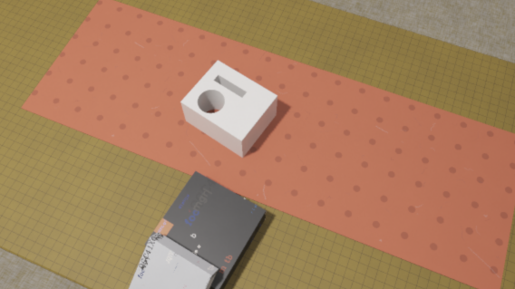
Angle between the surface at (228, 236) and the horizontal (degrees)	0
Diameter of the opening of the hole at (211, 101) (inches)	1.4
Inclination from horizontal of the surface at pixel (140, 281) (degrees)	38
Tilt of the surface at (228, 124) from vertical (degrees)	89
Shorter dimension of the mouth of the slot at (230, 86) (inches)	0.4
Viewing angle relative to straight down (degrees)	25
